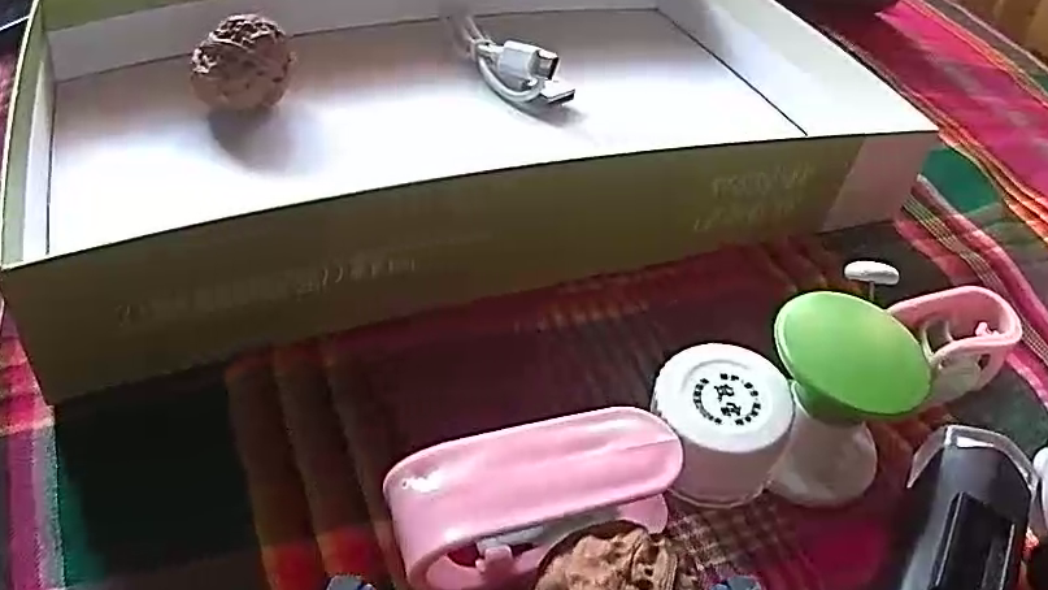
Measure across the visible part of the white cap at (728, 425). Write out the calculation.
Actual span ~ 3.1 cm
Edge pixels: (707, 344), (748, 500)
Apparent span = sqrt((748 - 707)**2 + (500 - 344)**2) = 161 px
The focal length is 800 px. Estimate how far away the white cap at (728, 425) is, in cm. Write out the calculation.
Depth = focal length * actual span / apparent span = 800 * 3.1 / 161 = 15.4 cm
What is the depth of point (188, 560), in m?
0.127
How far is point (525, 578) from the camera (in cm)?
12.8
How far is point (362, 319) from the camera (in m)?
0.165
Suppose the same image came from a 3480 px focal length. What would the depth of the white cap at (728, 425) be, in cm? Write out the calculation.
Depth = focal length * actual span / apparent span = 3480 * 3.1 / 161 = 67.0 cm
